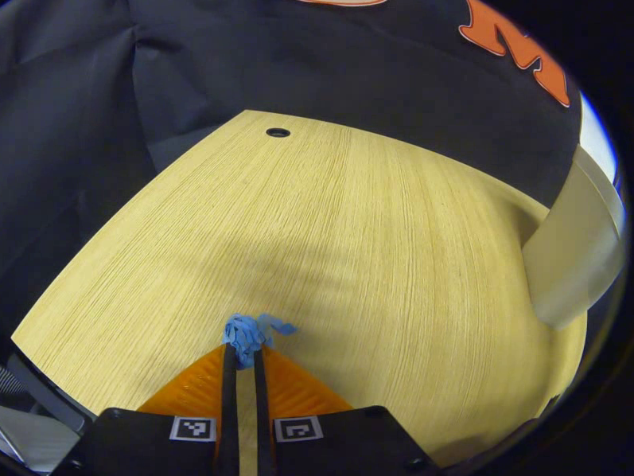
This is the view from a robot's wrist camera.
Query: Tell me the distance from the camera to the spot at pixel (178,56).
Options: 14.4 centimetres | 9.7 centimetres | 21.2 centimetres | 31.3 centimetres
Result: 31.3 centimetres
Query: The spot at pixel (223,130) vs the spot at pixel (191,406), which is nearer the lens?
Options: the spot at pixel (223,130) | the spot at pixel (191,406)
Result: the spot at pixel (191,406)
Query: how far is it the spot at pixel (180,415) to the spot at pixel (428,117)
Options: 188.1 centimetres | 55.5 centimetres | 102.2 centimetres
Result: 55.5 centimetres
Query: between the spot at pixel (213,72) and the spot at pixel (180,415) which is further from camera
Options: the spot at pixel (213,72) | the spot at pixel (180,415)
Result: the spot at pixel (213,72)
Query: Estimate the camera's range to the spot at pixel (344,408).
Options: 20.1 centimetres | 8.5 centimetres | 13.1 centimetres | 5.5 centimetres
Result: 8.5 centimetres
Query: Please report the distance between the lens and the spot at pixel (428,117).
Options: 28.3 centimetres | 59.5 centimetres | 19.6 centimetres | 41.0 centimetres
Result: 41.0 centimetres
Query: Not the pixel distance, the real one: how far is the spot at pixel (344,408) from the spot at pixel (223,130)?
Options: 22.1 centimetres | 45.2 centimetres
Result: 45.2 centimetres
